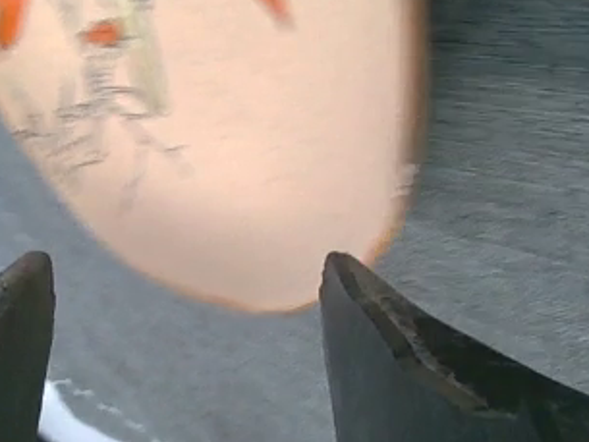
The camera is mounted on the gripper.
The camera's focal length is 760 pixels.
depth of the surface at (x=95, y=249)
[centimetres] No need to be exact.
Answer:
From the lens, the surface at (x=95, y=249) is about 34 cm away.
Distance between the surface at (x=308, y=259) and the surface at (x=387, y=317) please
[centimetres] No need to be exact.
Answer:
From the surface at (x=308, y=259) to the surface at (x=387, y=317) it is 9 cm.
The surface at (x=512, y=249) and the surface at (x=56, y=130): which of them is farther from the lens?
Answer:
Of the surface at (x=512, y=249) and the surface at (x=56, y=130), the one with the larger depth is the surface at (x=56, y=130).
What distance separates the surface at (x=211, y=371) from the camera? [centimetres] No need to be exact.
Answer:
The camera is separated from the surface at (x=211, y=371) by 31 cm.
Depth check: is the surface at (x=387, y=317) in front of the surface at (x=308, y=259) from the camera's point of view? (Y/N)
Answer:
Y.
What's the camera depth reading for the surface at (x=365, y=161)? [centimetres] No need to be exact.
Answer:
By my estimate, the surface at (x=365, y=161) is 18 cm from the camera.
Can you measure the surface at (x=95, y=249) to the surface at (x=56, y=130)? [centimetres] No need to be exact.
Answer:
The surface at (x=56, y=130) lies at a distance from the surface at (x=95, y=249) of about 8 cm.
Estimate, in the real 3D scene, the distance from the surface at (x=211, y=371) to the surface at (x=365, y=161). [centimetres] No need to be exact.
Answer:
The segment joining the surface at (x=211, y=371) and the surface at (x=365, y=161) has a length of 16 cm.
